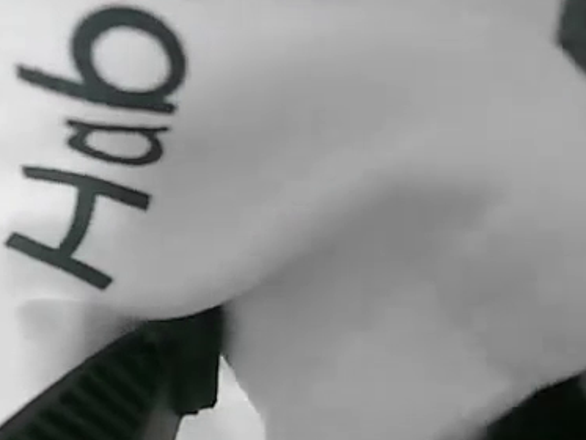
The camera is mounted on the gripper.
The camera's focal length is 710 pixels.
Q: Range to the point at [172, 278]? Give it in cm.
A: About 14.1cm
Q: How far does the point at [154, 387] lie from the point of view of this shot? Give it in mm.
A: About 132mm
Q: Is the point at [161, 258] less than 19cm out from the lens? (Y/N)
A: Y
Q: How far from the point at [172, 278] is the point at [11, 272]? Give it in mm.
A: About 34mm
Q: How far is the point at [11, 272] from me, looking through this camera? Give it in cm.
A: About 14.4cm
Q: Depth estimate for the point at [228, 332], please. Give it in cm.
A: About 14.8cm
